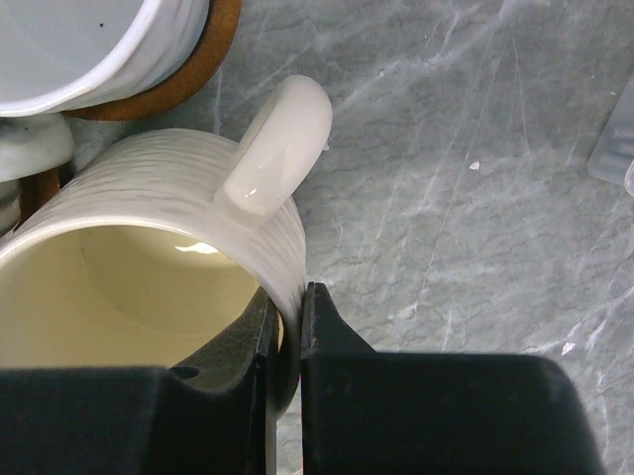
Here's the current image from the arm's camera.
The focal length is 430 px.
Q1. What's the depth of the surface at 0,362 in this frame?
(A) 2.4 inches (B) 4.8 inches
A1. B

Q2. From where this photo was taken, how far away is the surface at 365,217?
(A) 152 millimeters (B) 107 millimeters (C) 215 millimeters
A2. C

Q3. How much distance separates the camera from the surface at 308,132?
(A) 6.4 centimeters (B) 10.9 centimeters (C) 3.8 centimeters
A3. B

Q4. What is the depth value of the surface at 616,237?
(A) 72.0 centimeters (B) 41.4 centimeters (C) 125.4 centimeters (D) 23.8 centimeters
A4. D

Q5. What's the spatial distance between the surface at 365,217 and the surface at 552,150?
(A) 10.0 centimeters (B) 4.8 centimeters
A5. A

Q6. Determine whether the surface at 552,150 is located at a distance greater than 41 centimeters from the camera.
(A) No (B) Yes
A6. A

